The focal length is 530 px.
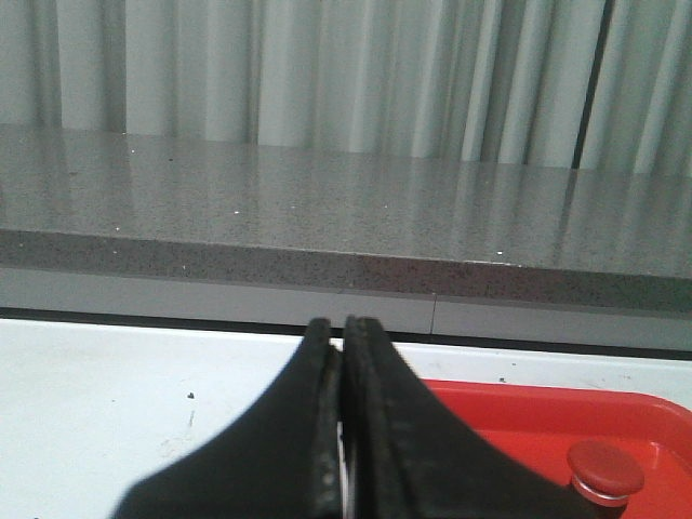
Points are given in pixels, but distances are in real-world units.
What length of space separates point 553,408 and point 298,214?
349 millimetres

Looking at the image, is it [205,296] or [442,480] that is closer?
[442,480]

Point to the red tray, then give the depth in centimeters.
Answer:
[508, 422], 42.4 centimeters

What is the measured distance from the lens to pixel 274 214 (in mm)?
632

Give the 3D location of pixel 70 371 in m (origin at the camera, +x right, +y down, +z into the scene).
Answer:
(-0.240, 0.118, 0.465)

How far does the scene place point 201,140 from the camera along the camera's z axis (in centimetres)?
107.6

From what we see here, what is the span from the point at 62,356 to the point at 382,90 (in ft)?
2.334

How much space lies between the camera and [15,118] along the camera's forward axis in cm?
104.1

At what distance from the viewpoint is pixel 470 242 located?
23.08 inches

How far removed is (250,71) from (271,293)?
62.0 centimetres

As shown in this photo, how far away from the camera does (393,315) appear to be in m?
0.557

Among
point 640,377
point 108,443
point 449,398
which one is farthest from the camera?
point 640,377

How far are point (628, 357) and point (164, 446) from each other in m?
0.466

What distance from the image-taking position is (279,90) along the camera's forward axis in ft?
3.268

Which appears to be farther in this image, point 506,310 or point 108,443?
point 506,310

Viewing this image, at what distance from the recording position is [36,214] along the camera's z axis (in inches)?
22.08

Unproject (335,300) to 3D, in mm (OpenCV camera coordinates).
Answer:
(-12, 67, 548)

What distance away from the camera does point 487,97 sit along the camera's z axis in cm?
97.5
